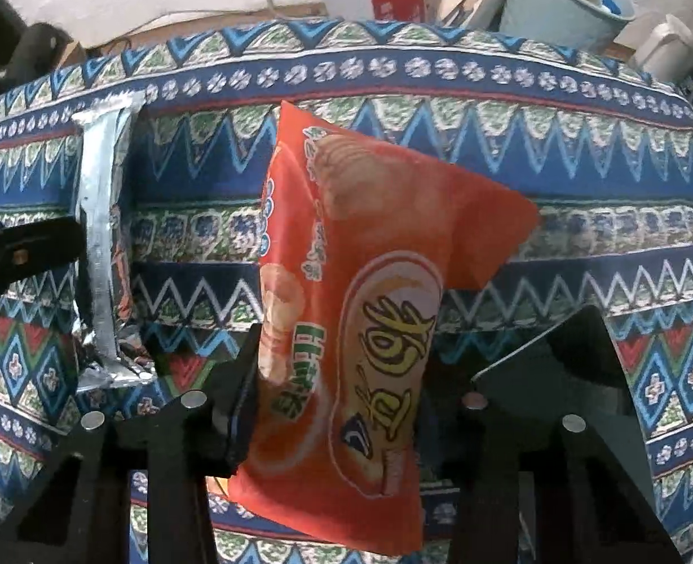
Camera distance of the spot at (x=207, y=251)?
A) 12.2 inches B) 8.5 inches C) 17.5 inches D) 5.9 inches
D

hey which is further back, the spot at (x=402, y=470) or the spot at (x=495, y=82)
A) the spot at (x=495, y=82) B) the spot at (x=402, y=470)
A

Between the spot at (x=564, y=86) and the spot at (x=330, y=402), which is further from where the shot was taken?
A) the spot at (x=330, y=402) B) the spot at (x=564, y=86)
B

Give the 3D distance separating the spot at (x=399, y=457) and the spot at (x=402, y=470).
0.2 inches

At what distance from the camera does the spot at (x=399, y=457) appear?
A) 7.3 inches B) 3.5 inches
B

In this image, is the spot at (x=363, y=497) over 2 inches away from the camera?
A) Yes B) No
A

